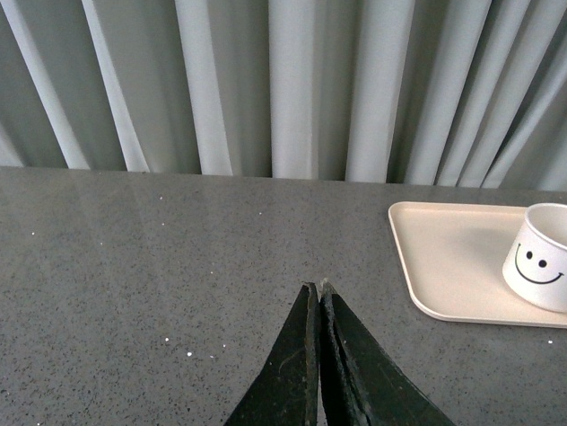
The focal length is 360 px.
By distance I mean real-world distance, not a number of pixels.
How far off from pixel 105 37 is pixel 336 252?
1.406 ft

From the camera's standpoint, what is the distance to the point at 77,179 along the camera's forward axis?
0.64m

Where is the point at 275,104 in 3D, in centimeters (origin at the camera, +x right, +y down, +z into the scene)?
(-1.2, -16.9, 56.3)

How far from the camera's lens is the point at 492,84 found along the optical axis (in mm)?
506

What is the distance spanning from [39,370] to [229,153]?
1.318ft

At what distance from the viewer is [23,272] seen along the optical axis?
0.43m

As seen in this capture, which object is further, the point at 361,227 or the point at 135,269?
the point at 361,227

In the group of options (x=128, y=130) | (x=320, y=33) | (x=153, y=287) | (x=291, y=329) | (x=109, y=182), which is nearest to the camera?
(x=291, y=329)

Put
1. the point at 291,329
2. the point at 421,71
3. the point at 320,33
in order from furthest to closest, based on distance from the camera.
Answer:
the point at 421,71 > the point at 320,33 > the point at 291,329

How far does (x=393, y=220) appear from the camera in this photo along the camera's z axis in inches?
20.96

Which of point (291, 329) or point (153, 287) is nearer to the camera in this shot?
point (291, 329)

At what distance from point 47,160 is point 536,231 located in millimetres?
803

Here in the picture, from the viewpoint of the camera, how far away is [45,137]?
0.67 m

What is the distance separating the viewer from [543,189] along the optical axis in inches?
24.71

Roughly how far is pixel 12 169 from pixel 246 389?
0.66 meters

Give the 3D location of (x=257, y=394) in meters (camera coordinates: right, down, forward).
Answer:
(-0.005, 0.031, 0.060)

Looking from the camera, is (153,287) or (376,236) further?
(376,236)

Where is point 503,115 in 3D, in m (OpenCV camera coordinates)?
(0.330, -0.146, 0.534)

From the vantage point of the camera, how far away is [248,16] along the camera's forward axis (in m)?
0.52

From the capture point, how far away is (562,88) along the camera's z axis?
0.52m

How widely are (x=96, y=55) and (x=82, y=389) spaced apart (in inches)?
19.33

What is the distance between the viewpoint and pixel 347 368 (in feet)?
0.23

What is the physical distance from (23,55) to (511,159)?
783mm
